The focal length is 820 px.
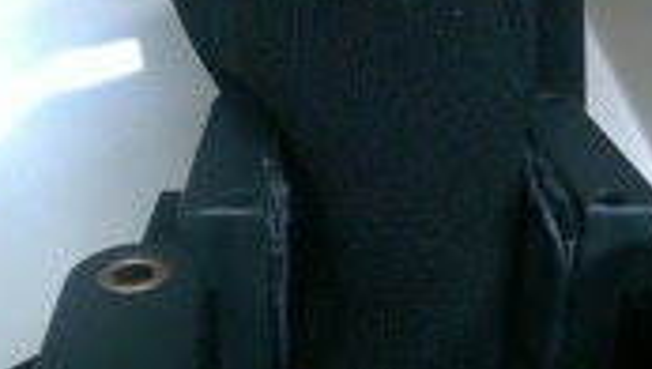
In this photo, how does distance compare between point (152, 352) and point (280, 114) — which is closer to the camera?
point (152, 352)

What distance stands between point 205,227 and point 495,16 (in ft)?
0.122

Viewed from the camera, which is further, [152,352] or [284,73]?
[284,73]

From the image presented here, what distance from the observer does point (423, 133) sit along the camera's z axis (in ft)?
0.284

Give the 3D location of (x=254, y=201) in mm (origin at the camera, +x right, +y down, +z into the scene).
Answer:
(-7, 2, 81)

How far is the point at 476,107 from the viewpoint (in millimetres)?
87

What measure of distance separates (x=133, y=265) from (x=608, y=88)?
0.149 meters

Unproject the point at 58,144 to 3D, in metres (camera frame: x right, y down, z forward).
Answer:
(-0.057, -0.009, 0.175)

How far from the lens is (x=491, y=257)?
0.091 metres

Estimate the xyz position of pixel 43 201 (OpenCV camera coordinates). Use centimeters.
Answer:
(-5.9, 0.4, 17.2)

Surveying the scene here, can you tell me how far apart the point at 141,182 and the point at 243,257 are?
0.100 meters

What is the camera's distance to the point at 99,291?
73mm

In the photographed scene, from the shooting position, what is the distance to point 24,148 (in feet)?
0.571

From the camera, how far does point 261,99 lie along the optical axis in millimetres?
94

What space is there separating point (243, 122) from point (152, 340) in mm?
37

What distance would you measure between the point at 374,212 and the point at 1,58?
12.2cm

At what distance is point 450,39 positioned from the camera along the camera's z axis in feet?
0.277

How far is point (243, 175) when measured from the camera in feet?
0.282

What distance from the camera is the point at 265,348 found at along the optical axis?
84 mm

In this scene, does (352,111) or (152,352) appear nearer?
(152,352)
